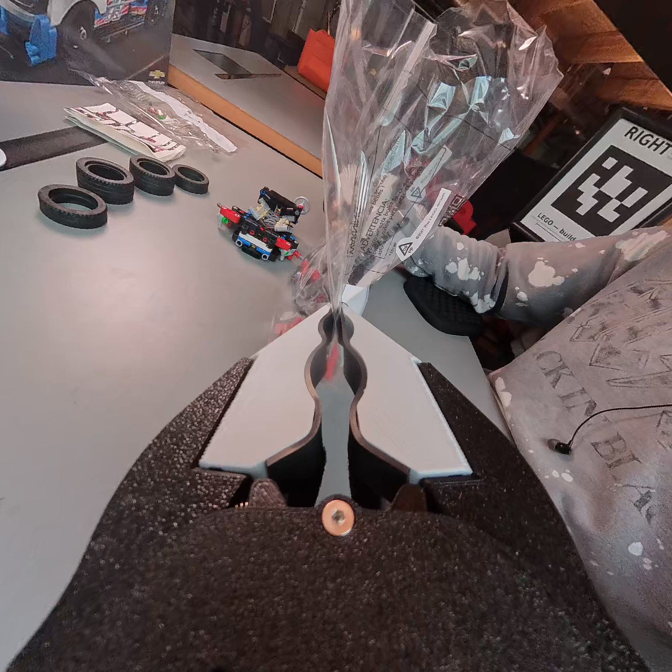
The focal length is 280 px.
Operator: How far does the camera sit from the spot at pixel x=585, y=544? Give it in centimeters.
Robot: 27.3 centimeters
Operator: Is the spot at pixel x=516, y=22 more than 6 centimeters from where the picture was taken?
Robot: yes
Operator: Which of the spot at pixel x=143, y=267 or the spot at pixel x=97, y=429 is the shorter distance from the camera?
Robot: the spot at pixel x=97, y=429
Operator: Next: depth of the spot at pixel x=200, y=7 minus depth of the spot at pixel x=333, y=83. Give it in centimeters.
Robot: 301.1 centimeters
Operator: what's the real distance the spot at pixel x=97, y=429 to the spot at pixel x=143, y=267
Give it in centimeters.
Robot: 14.7 centimeters
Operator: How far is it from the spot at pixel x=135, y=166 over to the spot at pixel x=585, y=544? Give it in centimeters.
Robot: 59.3 centimeters
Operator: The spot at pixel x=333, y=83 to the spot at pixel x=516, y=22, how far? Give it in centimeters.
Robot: 6.8 centimeters
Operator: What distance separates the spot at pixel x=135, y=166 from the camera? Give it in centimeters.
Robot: 29.9 centimeters
